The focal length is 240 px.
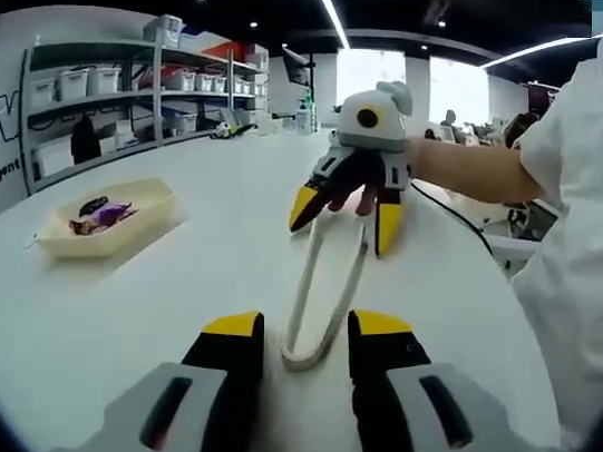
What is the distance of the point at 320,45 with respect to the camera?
13.874ft

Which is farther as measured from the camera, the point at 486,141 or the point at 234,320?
the point at 486,141

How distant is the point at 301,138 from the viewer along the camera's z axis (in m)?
1.031

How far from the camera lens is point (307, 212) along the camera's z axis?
0.217 metres

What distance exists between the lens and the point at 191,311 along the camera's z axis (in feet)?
0.450

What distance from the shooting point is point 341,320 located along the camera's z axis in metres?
0.136

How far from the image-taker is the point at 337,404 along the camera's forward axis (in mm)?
86

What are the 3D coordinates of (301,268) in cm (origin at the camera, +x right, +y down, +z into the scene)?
(0.0, 3.3, 17.8)

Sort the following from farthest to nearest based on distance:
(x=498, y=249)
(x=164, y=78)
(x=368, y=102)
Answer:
(x=164, y=78) > (x=498, y=249) > (x=368, y=102)

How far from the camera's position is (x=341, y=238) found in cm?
22.3

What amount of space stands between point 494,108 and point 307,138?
19.231 feet

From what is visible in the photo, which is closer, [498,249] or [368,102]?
[368,102]

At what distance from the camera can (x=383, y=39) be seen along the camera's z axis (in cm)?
367.1

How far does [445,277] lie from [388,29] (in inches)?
201.77

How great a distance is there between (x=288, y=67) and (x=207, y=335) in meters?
2.112

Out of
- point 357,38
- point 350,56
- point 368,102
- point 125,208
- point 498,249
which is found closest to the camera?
point 368,102

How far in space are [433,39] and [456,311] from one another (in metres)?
5.272

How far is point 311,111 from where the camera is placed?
120.5 centimetres

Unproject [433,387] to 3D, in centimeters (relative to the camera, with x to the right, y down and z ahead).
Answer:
(3.9, 5.0, 5.0)

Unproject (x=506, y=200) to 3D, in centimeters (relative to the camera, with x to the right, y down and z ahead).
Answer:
(31.1, -3.1, 25.4)

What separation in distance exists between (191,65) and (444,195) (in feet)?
11.754

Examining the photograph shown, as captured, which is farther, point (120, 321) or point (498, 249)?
point (498, 249)

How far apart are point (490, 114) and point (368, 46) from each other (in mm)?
3411
